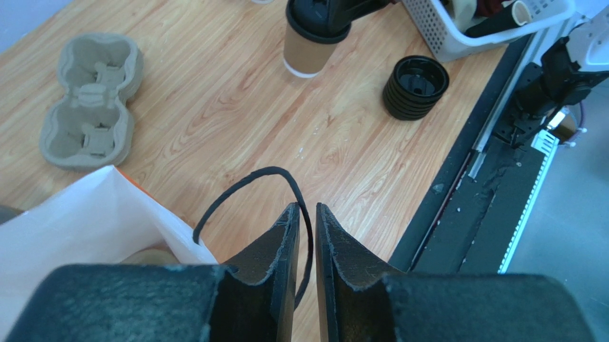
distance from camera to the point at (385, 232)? 48.7 cm
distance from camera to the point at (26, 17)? 50.5 cm
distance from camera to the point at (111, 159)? 40.8 cm
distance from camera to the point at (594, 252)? 51.2 cm
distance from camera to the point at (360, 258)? 8.2 cm
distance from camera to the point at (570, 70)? 45.0 cm
